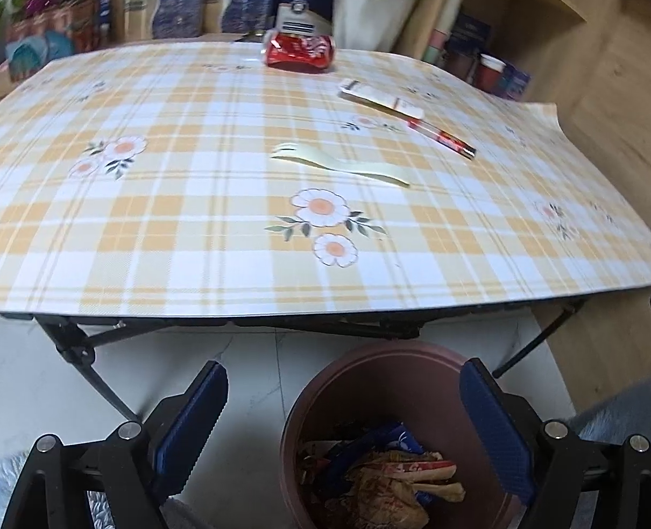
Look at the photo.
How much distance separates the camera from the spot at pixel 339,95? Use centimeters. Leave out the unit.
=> 37.4
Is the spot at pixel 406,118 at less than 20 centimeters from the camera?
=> No.
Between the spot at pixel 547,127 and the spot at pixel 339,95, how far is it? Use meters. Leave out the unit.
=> 0.633
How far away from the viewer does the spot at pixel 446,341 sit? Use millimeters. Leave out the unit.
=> 780
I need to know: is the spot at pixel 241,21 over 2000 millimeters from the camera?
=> No.
